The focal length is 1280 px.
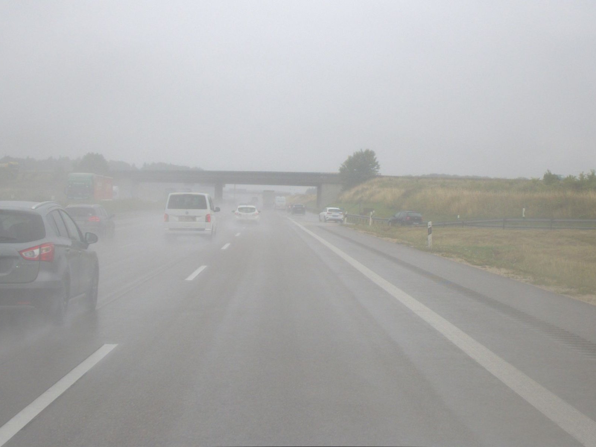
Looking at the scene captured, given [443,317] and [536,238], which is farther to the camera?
[536,238]

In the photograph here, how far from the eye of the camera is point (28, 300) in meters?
13.5

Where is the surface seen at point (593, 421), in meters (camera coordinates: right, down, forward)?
(2.09, 1.39, 8.99)

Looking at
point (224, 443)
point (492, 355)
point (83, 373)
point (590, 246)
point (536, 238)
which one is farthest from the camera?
point (536, 238)

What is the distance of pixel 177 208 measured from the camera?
156 feet

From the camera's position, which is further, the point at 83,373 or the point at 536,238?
the point at 536,238

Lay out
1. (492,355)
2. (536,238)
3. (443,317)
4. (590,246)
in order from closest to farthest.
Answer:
(492,355) < (443,317) < (590,246) < (536,238)

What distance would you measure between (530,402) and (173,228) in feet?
126

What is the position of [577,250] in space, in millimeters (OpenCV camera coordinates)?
(9379, 895, 42750)

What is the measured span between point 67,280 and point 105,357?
1489 millimetres

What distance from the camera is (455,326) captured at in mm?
15849

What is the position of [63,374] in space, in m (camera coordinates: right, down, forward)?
(-2.03, 1.30, 11.09)

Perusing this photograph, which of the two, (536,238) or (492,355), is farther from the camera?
(536,238)

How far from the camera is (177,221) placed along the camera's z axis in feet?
156

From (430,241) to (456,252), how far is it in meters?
6.65

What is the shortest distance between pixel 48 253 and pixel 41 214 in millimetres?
423

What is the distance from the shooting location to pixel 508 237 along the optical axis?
181 ft

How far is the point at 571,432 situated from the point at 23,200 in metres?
7.13

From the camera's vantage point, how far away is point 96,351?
13221 millimetres

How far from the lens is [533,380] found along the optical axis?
11.0 m

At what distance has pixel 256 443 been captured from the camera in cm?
794

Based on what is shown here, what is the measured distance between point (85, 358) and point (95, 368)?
627 millimetres

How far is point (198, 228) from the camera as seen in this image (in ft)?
156
